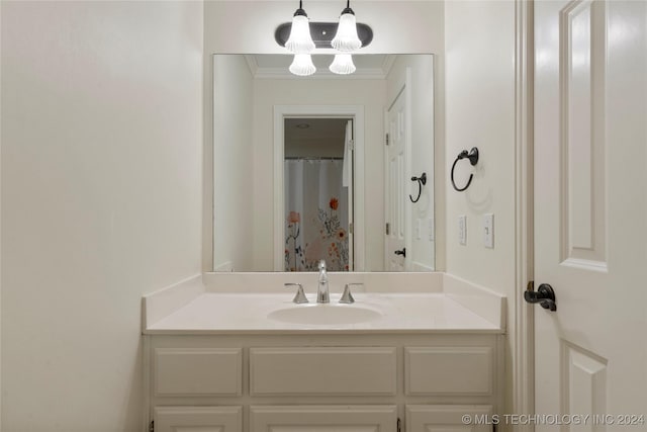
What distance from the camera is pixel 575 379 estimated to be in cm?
92

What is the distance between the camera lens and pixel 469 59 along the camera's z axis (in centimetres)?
149

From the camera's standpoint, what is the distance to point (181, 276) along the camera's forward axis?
1.52 m

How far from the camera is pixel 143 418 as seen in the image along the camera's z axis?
3.87 feet

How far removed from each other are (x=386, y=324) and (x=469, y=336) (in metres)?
0.25

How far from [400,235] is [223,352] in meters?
0.95

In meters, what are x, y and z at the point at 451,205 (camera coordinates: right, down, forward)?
(0.55, -0.04, 1.69)

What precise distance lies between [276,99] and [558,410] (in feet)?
5.10

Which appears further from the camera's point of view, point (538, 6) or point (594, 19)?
point (538, 6)

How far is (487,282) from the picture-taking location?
131 cm

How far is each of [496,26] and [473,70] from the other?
21cm

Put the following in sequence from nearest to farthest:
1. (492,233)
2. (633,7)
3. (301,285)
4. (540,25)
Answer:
(633,7), (540,25), (492,233), (301,285)

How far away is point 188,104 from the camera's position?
1.60 m

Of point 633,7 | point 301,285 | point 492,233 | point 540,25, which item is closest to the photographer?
point 633,7

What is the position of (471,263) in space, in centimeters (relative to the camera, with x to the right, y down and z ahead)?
(55, 18, 146)

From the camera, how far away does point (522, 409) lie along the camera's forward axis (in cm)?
110

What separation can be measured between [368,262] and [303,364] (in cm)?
72

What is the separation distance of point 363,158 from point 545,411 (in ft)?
3.91

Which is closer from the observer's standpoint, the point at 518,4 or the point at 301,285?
the point at 518,4

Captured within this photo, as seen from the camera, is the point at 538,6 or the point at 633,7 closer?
the point at 633,7

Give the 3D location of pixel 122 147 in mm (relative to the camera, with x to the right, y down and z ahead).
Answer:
(-541, -185, 1058)

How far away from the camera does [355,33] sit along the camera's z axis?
1.73 meters

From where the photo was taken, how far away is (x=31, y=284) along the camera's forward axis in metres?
0.73
